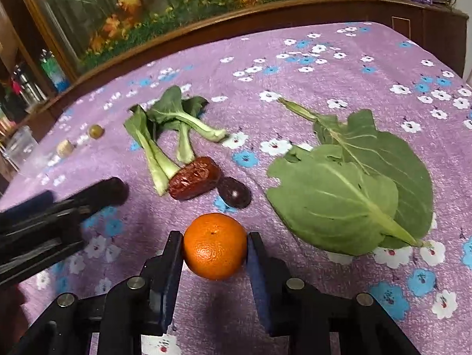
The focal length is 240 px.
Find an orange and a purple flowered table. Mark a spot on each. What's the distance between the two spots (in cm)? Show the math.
Orange: pixel (215, 245), depth ≈ 10.6 cm
Purple flowered table: pixel (346, 276), depth ≈ 11.1 cm
Gap across the image ≈ 7.9 cm
Depth gap = 11.1 - 10.6 = 0.5 cm
Total distance = sqrt(gap across the image^2 + depth gap^2) = sqrt(7.9^2 + 0.5^2) = 7.9 cm
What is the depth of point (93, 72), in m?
1.16
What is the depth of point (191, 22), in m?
1.02
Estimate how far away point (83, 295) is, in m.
0.16
